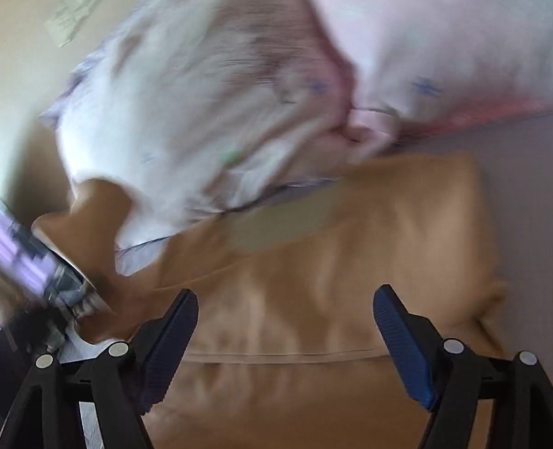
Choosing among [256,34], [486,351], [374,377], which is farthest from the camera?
[256,34]

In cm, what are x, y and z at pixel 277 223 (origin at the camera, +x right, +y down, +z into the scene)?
(0.2, -0.1, 33.2)

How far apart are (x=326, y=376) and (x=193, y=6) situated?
0.378 m

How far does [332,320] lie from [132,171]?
12.59 inches

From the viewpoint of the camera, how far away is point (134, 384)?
63 millimetres

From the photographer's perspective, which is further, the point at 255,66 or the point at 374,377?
the point at 255,66

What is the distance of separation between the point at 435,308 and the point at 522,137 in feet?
0.717

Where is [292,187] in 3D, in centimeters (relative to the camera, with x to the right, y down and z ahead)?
(2.0, -4.6, 35.2)

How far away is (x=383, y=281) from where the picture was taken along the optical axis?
0.208m

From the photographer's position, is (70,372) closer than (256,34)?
Yes

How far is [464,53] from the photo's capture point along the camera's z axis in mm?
181

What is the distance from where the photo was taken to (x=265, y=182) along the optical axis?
336 millimetres

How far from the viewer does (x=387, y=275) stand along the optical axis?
0.685 ft

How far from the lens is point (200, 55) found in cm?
26.3

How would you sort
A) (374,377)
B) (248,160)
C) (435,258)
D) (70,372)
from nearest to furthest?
(70,372) → (374,377) → (435,258) → (248,160)

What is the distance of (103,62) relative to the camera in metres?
0.288

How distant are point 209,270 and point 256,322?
115mm

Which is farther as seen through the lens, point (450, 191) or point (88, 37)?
point (88, 37)

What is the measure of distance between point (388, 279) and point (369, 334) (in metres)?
0.047

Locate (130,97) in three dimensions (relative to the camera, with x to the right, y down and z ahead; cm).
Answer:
(-18.5, -15.9, 29.7)

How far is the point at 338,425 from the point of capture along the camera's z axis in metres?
0.153

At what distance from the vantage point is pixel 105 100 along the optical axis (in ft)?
1.022

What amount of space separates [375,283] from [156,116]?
11.84 inches
